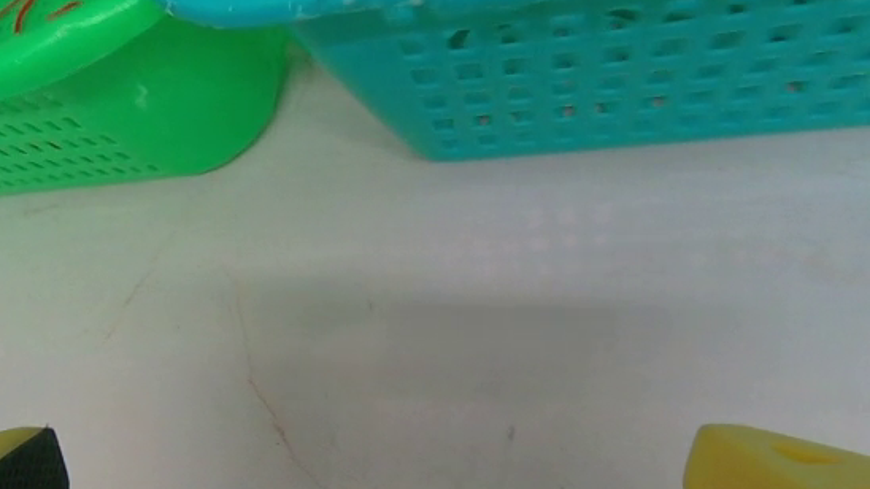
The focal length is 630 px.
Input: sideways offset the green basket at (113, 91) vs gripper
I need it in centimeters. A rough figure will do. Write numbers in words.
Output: Seven centimetres left.
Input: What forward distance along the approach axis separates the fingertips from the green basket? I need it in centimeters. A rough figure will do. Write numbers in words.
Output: Ten centimetres.
